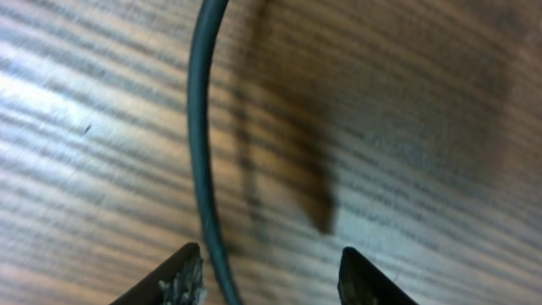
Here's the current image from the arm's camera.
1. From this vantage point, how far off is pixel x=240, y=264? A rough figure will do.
4in
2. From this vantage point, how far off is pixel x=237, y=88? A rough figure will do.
3in
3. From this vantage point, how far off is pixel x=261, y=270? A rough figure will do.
4in
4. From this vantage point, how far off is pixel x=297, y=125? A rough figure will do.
3in
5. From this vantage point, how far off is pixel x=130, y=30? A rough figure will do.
3in
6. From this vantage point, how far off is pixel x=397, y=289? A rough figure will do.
3in
